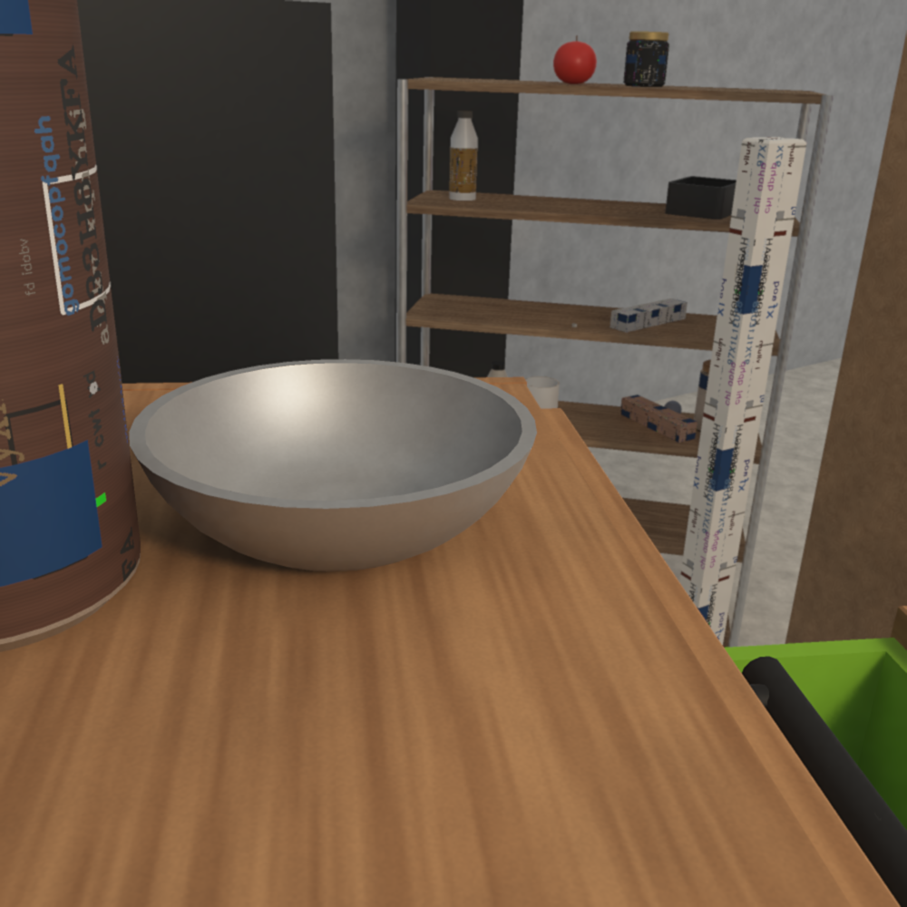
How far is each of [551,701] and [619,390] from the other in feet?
11.07

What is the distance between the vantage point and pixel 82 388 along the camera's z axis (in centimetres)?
15.3

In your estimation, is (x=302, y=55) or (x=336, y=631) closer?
(x=336, y=631)

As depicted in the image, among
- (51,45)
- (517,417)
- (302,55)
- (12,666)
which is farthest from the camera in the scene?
(302,55)

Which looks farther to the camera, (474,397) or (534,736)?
(474,397)

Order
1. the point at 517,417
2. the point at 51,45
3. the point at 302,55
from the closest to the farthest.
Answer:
the point at 51,45
the point at 517,417
the point at 302,55

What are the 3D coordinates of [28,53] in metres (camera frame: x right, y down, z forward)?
(-0.060, -0.056, 0.132)

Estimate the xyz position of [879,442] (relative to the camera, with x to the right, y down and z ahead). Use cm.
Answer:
(54.9, -1.5, 121.1)

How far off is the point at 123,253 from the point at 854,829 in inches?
33.66

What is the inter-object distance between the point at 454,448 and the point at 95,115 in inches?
30.04

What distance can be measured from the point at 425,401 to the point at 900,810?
0.809ft

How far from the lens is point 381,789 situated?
133mm

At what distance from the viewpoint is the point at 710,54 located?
10.328 ft

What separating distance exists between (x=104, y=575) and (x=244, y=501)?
3.0 centimetres

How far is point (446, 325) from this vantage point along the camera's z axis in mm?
1922

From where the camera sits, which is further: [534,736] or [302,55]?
[302,55]

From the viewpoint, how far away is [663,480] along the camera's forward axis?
9.590 ft

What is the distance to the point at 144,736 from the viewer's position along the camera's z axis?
5.58 inches

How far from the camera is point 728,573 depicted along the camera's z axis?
1.55m

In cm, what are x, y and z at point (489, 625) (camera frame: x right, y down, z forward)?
(0.7, 3.1, 17.2)

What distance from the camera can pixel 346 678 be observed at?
156mm

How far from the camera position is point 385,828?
126mm

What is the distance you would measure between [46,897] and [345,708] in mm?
49
